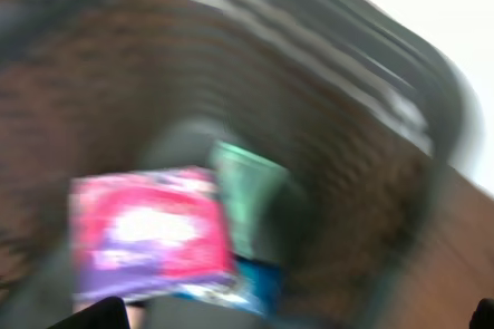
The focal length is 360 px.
**Pick the red-and-purple packet at pixel (149, 231) as your reference: is the green packet at pixel (251, 177) to the left or to the right in the frame?
A: right
B: left**
A

**vertically in the picture, does the green packet at pixel (251, 177) go down or up to reach the red-and-purple packet at pixel (149, 231)?
A: down
B: up**
A

